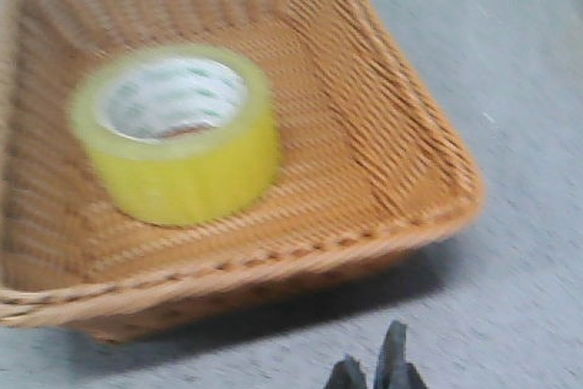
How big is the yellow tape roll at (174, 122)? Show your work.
Physical size ~ 10.1 cm
Edge pixels: (87, 153), (273, 116)
Size in the image = sqrt((273 - 87)**2 + (153 - 116)**2) = 190 px
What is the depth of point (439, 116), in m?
0.34
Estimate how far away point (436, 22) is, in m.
0.54
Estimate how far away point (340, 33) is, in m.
0.43
